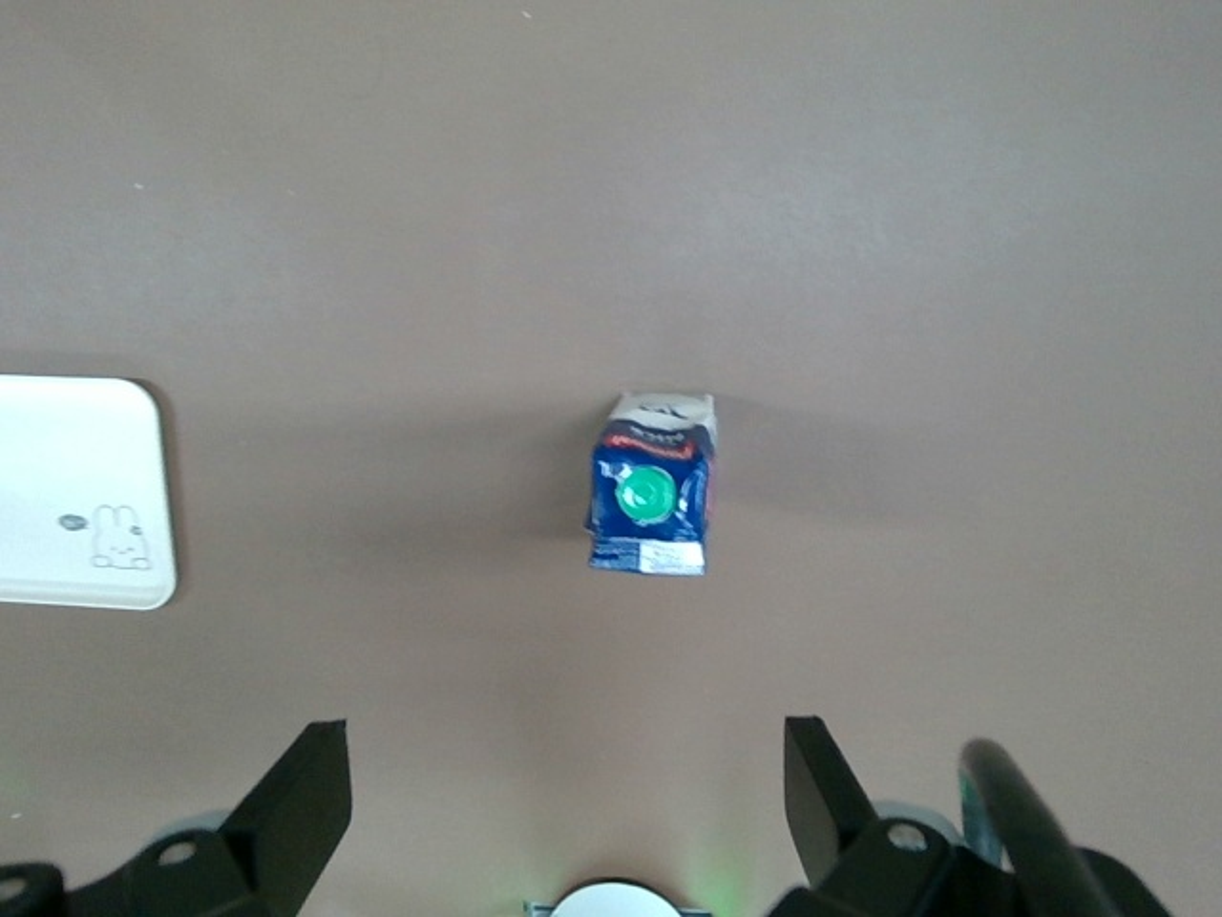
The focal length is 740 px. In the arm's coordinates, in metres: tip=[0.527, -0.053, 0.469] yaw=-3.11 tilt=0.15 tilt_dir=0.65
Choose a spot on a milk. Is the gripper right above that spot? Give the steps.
Milk: at (650, 488)
Where the gripper would land: (650, 470)
Gap right in the picture ≈ 0.000 m
Gap up in the picture ≈ -0.010 m
Picture right, in the arm's axes = (cos(yaw), sin(yaw)) = (cos(-3.11), sin(-3.11)) = (-1.000, -0.032)
Picture up, in the arm's axes = (-sin(yaw), cos(yaw)) = (0.032, -1.000)
Move = gap right * picture right + gap up * picture up = 0.000 * (-1.000, -0.032) + (-0.010) * (0.032, -1.000) = (0.000, 0.010) m
New position = tip + move = (0.527, -0.053) + (0.000, 0.010) = (0.527, -0.043) m
Length of the move = sqrt(0.000^2 + 0.010^2) = 0.010 m
Lined up (within 0.02 m)? 0.010 < 0.02, so yes
